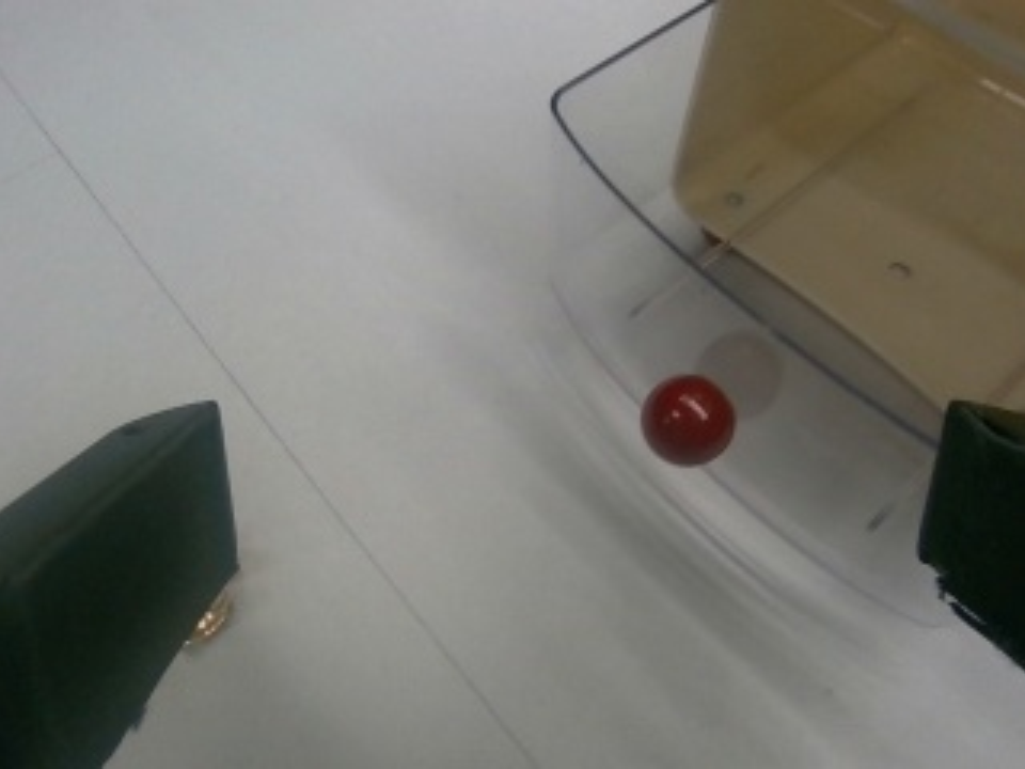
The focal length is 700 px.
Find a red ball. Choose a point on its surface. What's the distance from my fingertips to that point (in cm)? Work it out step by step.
Where the fingertips would meet: pixel (566, 424), depth: about 11.2 cm
Red ball: pixel (690, 411), depth: about 12.9 cm
Forward = object depth - fingertip depth = 12.9 - 11.2 = 1.7 cm
Right of the fingertips: about 2.4 cm
Down from the fingertips: about -0.1 cm
Distance = sqrt(forward^2 + right^2 + down^2) = sqrt(1.7^2 + 2.4^2 + (-0.1)^2) = 2.9 cm
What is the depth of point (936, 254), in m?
0.19
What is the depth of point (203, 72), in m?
0.27
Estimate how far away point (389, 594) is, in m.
0.17
